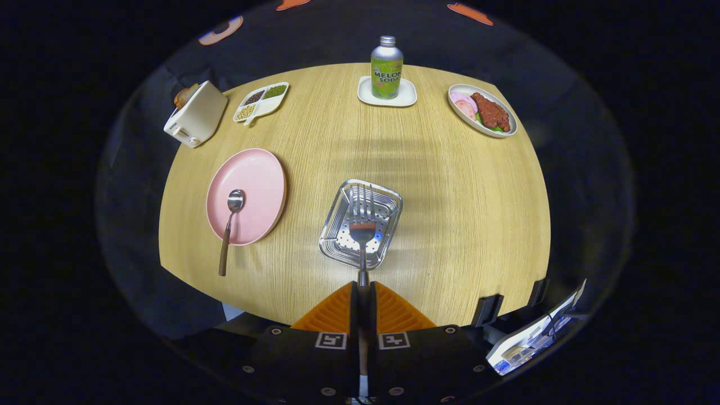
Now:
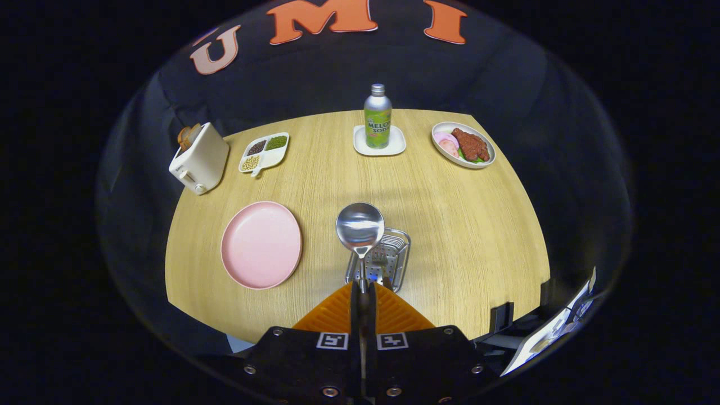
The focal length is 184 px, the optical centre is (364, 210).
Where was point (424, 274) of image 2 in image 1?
[416, 245]
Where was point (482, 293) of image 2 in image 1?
[474, 278]
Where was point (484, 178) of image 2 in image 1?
[501, 148]
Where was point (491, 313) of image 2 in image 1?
[479, 303]
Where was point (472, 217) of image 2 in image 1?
[480, 188]
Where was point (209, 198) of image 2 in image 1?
[203, 150]
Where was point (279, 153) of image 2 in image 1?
[276, 101]
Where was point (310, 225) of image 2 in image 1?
[298, 173]
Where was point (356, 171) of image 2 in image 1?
[357, 119]
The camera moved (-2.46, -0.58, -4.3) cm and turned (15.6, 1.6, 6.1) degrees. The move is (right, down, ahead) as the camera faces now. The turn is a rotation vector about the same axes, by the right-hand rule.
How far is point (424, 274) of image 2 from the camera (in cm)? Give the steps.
Same point in image 1: (416, 245)
Lens distortion: too large to triangulate
Depth by eye ≈ 30.4 cm
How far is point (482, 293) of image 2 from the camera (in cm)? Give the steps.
Same point in image 1: (474, 278)
Lens distortion: too large to triangulate
Depth by eye ≈ 26.7 cm
